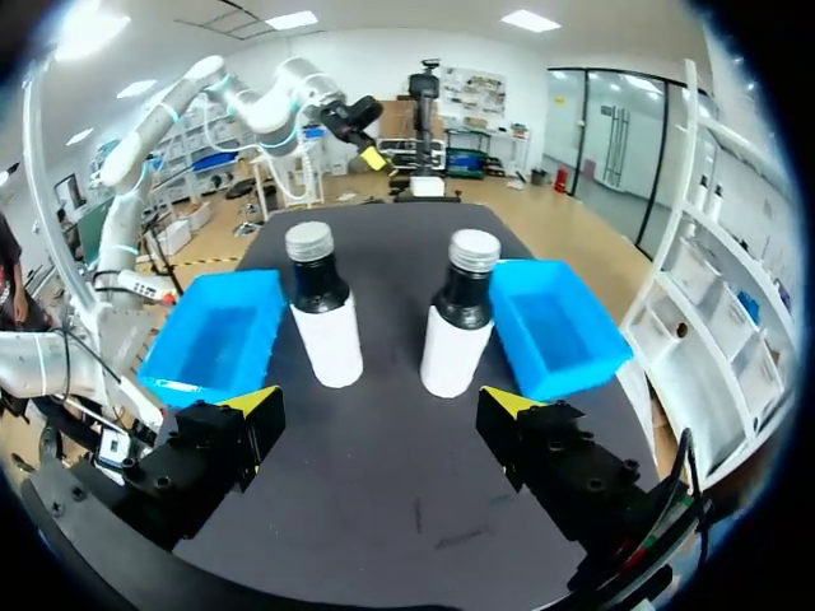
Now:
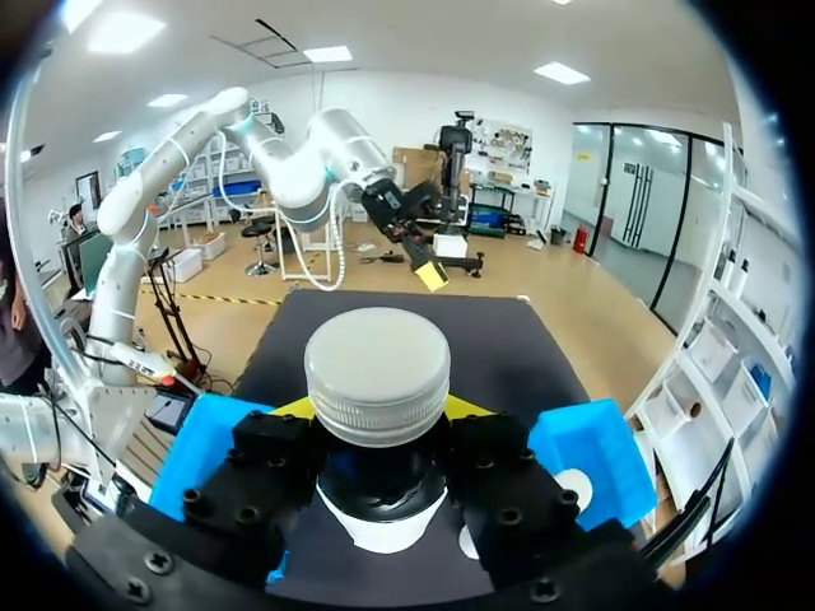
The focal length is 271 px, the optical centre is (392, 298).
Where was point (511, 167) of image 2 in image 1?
[486, 112]
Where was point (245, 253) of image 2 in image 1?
[230, 218]
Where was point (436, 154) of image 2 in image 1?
[407, 103]
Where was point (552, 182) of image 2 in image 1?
[528, 125]
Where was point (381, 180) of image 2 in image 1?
[333, 101]
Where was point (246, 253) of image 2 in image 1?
[231, 217]
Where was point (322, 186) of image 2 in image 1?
[289, 116]
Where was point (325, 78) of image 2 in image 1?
[292, 43]
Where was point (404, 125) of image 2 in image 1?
[375, 79]
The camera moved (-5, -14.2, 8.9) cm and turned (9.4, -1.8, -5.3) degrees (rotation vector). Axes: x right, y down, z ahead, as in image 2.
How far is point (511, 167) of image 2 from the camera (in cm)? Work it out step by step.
Same point in image 1: (486, 112)
Lens distortion: too large to triangulate
Depth ≈ 383.0 cm
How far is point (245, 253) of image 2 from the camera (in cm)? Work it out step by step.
Same point in image 1: (230, 218)
Lens distortion: too large to triangulate
Depth ≈ 268.5 cm
